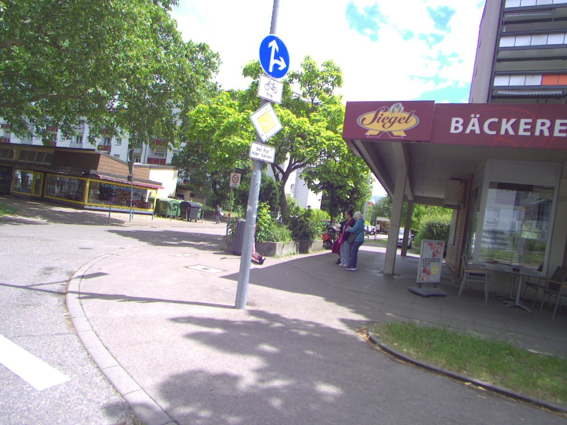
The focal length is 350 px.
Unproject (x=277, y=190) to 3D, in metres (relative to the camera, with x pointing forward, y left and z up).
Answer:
(11.49, 0.21, 0.69)

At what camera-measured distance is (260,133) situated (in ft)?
16.6

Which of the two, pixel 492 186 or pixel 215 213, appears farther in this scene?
pixel 215 213

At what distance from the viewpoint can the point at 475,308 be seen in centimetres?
709

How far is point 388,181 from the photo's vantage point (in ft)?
43.3

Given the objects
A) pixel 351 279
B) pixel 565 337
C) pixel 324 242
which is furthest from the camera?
pixel 324 242

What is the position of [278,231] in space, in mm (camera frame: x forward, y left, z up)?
(11355, 165, -597)

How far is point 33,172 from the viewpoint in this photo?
24.6 m

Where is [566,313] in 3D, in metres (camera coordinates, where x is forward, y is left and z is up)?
(7.48, -5.93, -2.06)

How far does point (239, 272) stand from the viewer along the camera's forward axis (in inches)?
322

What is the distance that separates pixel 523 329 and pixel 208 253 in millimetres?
7950

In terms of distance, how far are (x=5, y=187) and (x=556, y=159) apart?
38173 millimetres

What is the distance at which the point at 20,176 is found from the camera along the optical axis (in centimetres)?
2737

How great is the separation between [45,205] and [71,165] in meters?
3.96

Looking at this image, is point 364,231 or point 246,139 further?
point 246,139

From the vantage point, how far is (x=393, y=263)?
31.4 ft

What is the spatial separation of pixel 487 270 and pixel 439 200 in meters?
10.5

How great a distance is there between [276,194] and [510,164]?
644cm

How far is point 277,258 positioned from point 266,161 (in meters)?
6.05

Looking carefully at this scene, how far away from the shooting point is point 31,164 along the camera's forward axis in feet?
80.2

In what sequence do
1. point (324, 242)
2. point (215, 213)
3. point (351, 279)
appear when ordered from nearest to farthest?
1. point (351, 279)
2. point (324, 242)
3. point (215, 213)

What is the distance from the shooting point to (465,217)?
449 inches
